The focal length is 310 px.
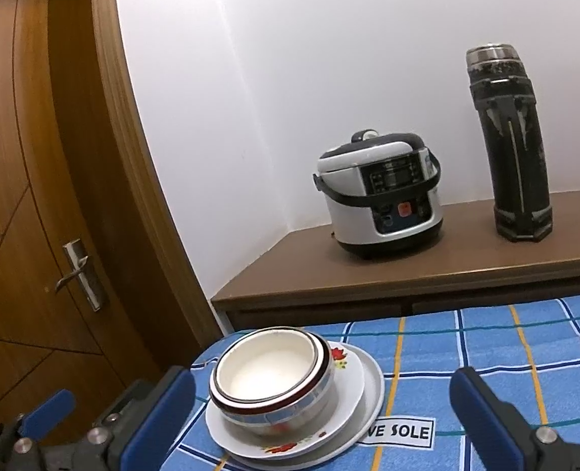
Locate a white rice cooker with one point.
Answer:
(380, 202)

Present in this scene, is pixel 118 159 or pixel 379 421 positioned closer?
pixel 379 421

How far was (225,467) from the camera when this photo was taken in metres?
0.25

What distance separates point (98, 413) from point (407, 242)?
0.70 metres

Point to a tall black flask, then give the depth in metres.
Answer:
(514, 149), 0.357 metres

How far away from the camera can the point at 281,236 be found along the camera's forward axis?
0.89 m

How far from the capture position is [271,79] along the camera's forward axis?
0.81 metres

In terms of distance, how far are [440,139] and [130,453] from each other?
32.08 inches

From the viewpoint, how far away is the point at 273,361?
0.30 metres

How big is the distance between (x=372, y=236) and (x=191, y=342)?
38.7cm

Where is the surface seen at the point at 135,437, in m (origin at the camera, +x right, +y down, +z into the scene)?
(-0.044, 0.052, 0.063)

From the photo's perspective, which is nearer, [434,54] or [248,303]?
[248,303]

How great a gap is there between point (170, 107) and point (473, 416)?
2.205 feet

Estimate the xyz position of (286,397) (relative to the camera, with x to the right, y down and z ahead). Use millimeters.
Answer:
(-5, 130, 227)

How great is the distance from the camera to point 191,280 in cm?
55.3

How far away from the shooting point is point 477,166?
0.67m

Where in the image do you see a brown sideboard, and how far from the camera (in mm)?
[481, 260], 399 mm

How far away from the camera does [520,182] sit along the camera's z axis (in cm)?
37.2

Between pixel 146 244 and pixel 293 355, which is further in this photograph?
pixel 146 244

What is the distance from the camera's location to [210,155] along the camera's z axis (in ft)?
2.20
